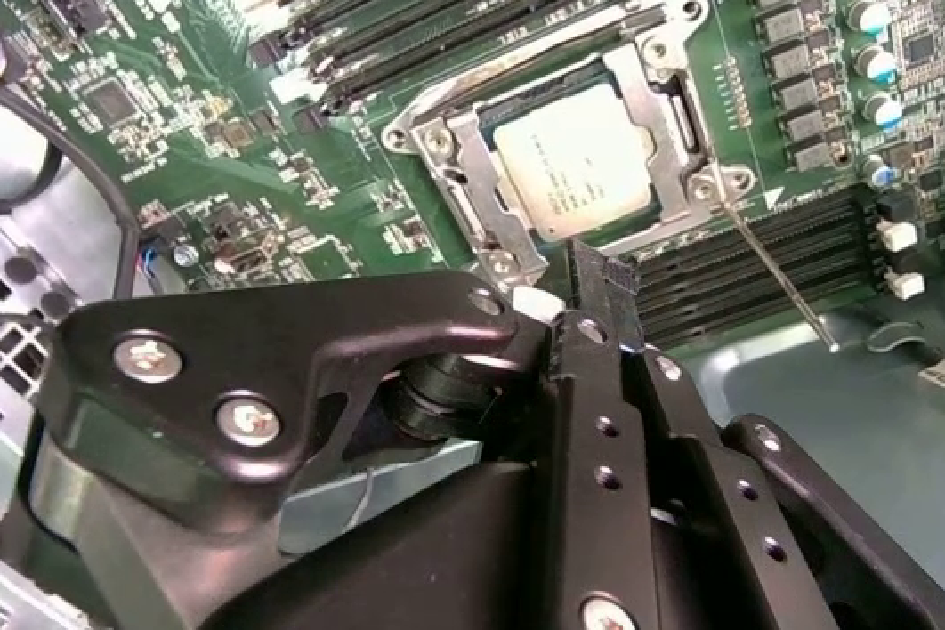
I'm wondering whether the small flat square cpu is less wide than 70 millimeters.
yes
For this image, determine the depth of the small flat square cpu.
Roughly 215 millimeters.
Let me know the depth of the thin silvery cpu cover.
Maybe 216 millimeters.
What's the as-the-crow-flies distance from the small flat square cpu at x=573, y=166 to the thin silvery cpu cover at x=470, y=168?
32 millimeters
